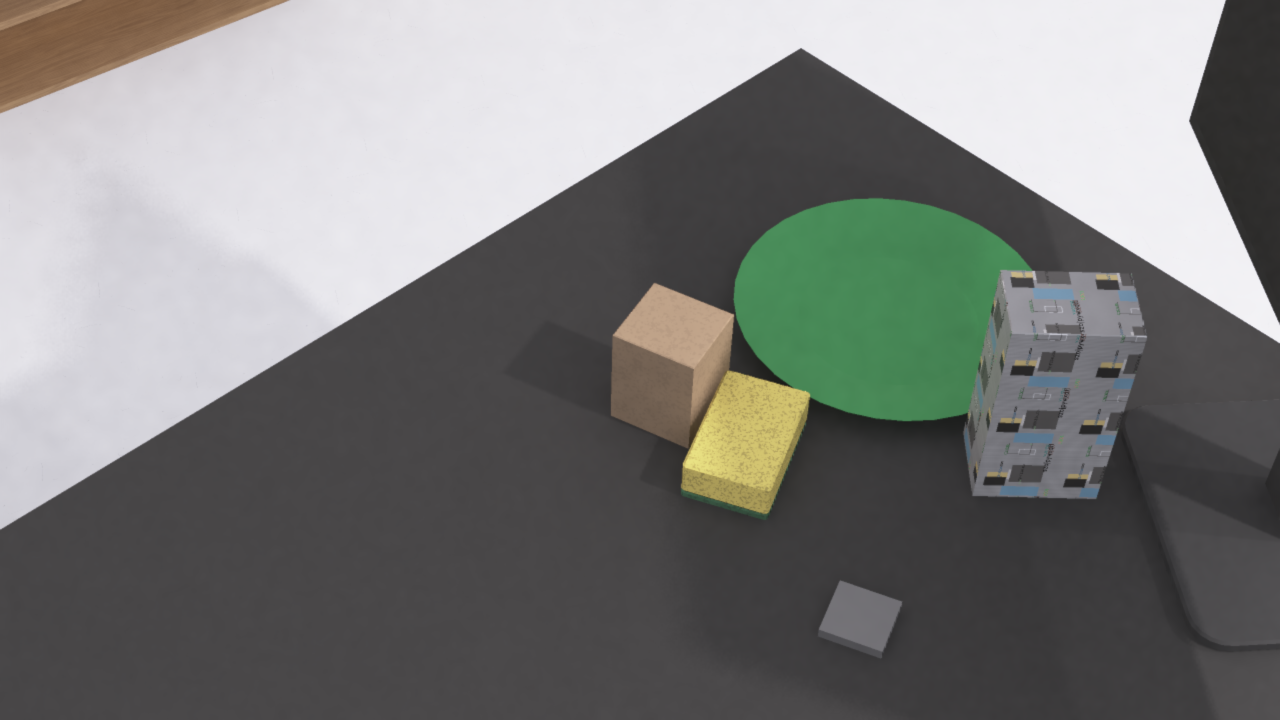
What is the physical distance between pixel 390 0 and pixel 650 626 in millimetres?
2105

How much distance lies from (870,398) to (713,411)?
128 mm

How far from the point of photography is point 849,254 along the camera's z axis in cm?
153.0

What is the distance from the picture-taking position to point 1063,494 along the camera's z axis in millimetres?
1361

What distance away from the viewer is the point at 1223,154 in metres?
1.392

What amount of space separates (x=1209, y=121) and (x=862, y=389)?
0.331 meters

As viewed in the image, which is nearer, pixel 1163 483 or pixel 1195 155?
pixel 1163 483

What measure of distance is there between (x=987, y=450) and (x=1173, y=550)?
148 mm

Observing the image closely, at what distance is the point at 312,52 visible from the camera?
10.091 feet

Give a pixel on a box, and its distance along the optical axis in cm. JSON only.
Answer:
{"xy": [669, 363], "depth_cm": 133.4}

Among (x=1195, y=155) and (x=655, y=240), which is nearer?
(x=655, y=240)

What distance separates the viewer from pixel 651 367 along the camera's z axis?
1.347m

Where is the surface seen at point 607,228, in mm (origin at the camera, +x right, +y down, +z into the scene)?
(-27, -109, 1552)

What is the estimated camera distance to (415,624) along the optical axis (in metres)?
1.273

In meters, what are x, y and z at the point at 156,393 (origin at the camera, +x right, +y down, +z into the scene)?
(-0.657, 0.045, 2.548)

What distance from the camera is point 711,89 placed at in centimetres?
303.6

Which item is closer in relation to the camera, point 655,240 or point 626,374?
point 626,374

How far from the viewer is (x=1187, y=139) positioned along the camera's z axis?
9.777 ft
